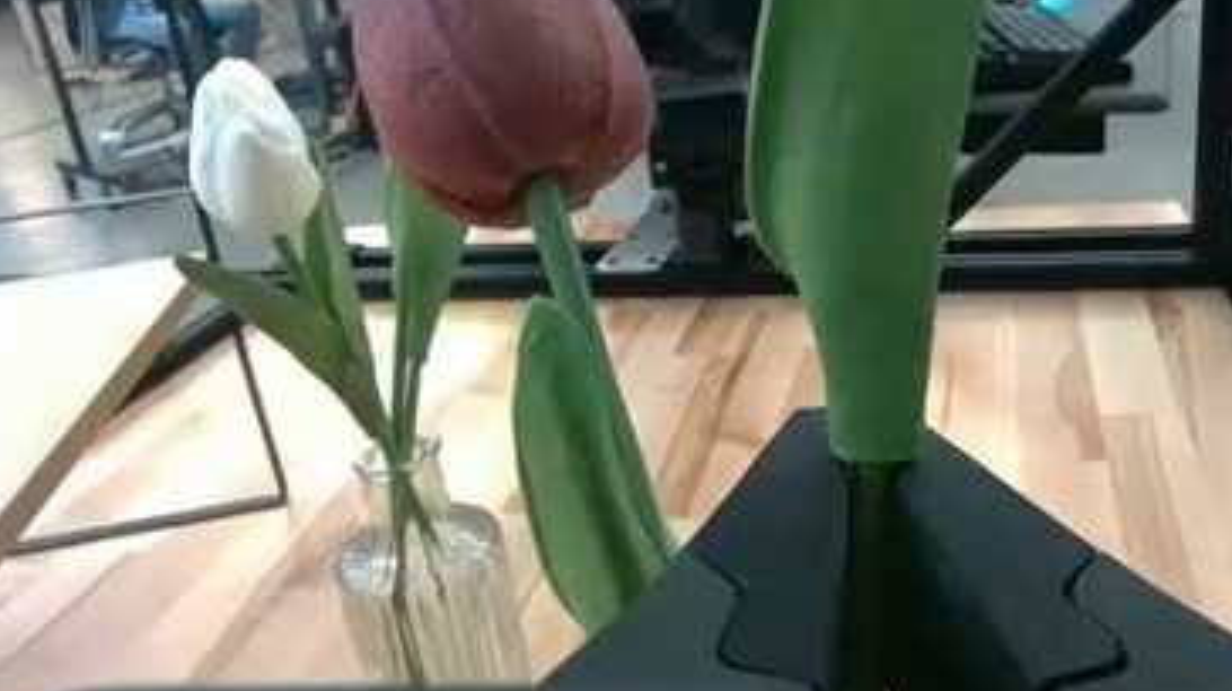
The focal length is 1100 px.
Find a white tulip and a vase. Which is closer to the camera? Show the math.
White tulip: at (255, 177), depth ≈ 29.1 cm
Vase: at (434, 631), depth ≈ 39.6 cm
Compare the depths: 29.1 < 39.6
Closer: white tulip
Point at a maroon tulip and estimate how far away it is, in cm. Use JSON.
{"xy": [502, 76], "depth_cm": 12.1}
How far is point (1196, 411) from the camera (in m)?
0.625
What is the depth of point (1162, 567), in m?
0.501
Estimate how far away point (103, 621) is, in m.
0.513
